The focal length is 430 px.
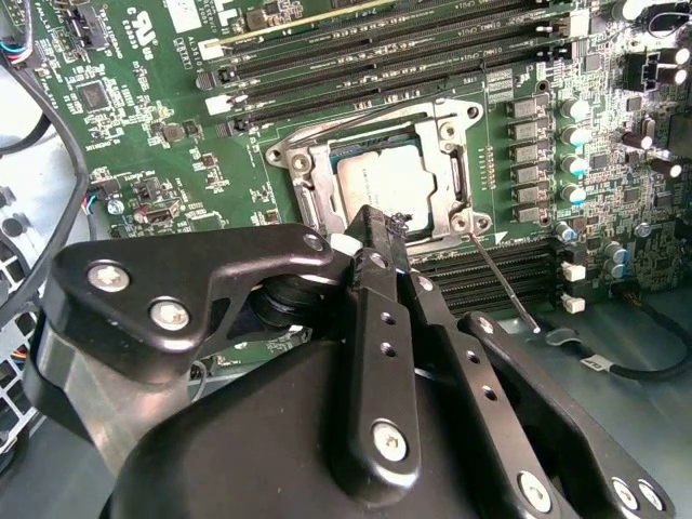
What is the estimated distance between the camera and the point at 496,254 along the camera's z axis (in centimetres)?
22.7

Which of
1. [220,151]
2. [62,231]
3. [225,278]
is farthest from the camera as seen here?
[220,151]

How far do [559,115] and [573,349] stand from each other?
0.118 metres

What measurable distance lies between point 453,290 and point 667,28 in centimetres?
14.8

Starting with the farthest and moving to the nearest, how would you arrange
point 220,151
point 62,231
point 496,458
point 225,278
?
point 220,151
point 62,231
point 225,278
point 496,458

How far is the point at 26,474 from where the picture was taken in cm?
22.3

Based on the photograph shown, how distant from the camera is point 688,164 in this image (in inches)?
8.00

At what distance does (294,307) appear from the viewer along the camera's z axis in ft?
0.362

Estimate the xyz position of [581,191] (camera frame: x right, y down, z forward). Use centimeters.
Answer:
(11.4, -3.1, 20.5)

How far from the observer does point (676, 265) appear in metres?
0.230

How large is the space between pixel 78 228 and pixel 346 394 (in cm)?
22.6

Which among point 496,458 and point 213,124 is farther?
point 213,124

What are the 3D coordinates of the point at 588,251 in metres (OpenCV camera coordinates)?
(0.130, -0.003, 0.226)

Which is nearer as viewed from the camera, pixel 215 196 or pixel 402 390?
pixel 402 390

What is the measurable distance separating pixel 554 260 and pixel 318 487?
0.199 meters

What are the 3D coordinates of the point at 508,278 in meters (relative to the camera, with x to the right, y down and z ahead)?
(0.090, 0.012, 0.233)

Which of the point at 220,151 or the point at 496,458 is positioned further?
the point at 220,151

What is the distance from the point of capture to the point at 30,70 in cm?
18.8

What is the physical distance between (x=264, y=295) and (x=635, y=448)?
0.163 m

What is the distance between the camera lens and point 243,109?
191 millimetres

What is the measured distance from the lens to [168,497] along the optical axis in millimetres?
51

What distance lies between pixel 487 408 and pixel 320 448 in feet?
0.106

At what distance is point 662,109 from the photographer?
194 mm
